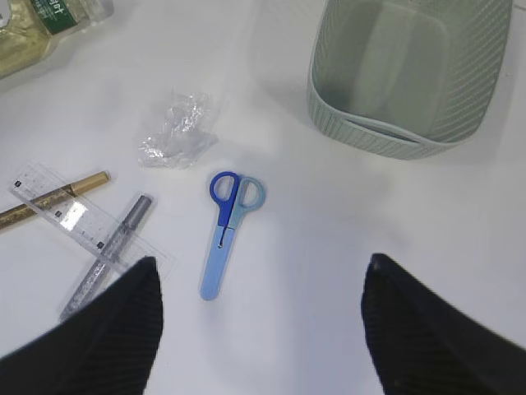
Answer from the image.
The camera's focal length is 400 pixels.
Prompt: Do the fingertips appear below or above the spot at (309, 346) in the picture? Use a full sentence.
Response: In the picture, the fingertips are above the spot at (309, 346).

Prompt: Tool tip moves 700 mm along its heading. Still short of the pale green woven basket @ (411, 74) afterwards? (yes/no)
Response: No.

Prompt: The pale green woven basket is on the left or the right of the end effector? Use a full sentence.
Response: To grasp the pale green woven basket, the jaws have to slide right.

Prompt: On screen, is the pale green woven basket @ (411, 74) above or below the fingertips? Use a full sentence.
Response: The pale green woven basket @ (411, 74) appears above the fingertips in the photo.

